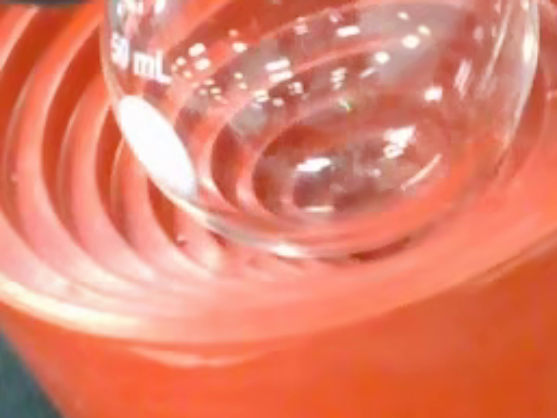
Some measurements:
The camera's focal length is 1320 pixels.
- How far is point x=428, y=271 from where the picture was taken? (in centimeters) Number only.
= 11.6
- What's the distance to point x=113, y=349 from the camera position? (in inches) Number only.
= 4.9
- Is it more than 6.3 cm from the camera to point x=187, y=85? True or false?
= true
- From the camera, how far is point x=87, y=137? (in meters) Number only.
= 0.164
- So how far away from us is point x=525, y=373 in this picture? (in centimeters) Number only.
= 12.6
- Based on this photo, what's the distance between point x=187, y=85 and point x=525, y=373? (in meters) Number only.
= 0.048
